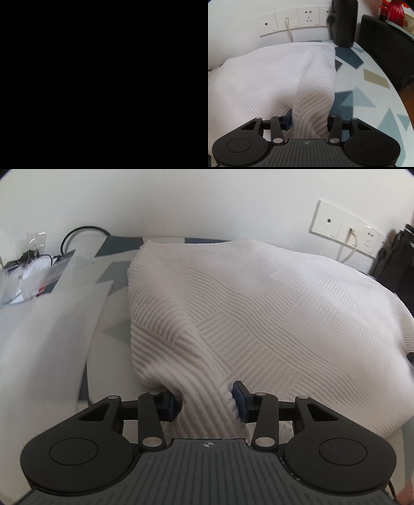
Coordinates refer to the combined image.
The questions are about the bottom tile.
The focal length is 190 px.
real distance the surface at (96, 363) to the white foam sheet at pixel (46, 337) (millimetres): 103
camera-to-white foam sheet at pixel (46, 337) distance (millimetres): 192
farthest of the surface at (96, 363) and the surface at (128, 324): surface at (128, 324)
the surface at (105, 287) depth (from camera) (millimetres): 257
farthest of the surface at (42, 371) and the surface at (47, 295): surface at (47, 295)
